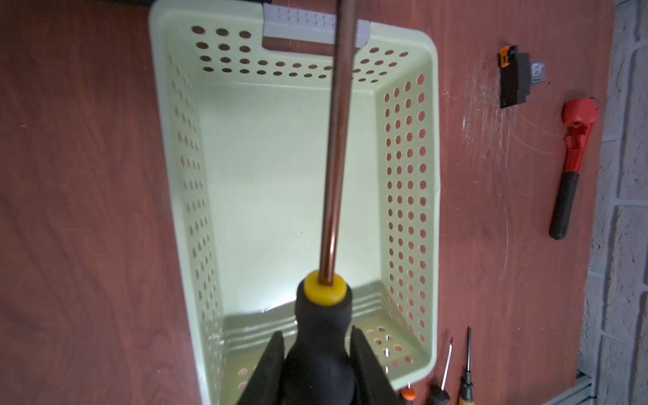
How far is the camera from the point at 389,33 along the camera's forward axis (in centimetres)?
18.3

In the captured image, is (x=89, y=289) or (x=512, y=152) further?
(x=512, y=152)

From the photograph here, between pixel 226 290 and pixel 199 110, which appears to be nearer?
pixel 199 110

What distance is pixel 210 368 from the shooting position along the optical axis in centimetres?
17.8

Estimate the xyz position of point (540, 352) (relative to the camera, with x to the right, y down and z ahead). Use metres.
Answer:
(0.442, 0.274, 0.451)

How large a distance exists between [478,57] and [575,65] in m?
0.235

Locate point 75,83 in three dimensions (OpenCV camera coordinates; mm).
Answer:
(-203, -95, 188)

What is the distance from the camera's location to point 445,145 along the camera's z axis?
318mm

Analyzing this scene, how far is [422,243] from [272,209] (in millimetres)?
161

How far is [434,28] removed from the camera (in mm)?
294

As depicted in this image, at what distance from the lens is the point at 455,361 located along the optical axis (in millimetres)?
373

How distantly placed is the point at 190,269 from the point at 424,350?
0.237m

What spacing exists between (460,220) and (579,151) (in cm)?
27.6

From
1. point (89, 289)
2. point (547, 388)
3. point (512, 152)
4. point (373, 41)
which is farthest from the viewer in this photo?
point (547, 388)

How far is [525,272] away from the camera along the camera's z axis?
409 millimetres

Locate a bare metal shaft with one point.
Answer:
(330, 230)

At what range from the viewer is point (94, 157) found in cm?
19.7

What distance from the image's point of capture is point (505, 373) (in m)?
0.422
